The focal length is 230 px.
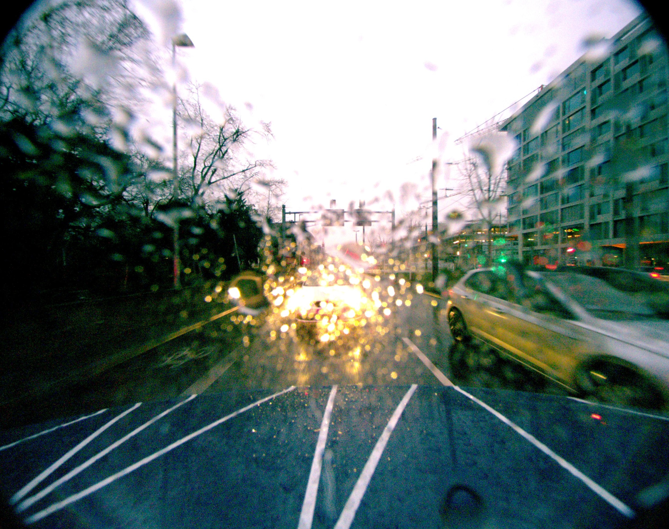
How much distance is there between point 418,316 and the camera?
7262 millimetres

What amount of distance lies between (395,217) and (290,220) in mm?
11279

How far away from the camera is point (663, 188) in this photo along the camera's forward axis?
88.6ft

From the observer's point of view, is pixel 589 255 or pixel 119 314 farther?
pixel 589 255

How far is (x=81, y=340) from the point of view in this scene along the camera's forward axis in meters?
4.28

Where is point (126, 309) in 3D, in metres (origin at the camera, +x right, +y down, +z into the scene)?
(-4.62, 0.93, 5.17)

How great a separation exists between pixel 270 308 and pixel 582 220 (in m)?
51.9

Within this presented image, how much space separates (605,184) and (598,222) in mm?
5129

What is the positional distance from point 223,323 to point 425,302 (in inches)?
304

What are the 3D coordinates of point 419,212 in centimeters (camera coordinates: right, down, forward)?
(662, -435, 1870)

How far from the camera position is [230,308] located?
8867mm

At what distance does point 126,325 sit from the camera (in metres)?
5.17

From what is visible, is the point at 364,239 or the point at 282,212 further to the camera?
the point at 364,239

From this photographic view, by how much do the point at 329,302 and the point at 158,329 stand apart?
4406 millimetres

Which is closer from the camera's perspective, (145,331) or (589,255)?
(145,331)

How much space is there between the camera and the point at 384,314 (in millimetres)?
7687

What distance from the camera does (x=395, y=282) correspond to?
18.3m

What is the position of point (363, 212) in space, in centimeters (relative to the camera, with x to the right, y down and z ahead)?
(288, -563, 2414)

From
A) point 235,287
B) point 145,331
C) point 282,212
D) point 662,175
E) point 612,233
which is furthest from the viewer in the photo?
point 612,233

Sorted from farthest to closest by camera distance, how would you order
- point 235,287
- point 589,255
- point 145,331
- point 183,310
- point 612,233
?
1. point 589,255
2. point 612,233
3. point 235,287
4. point 183,310
5. point 145,331

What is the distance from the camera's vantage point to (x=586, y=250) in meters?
37.4

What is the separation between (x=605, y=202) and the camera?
109ft

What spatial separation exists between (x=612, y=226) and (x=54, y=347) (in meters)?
51.4
